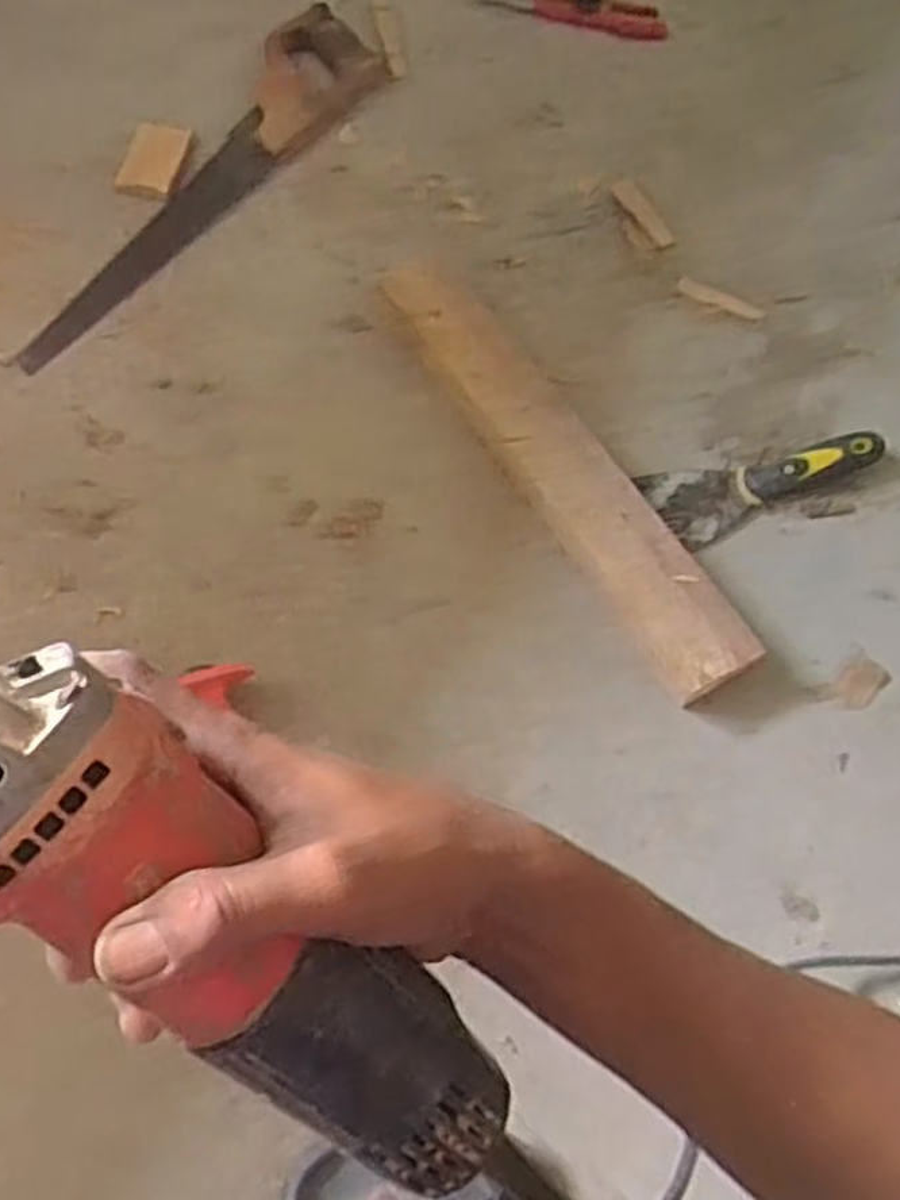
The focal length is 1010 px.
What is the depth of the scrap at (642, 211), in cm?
86.0
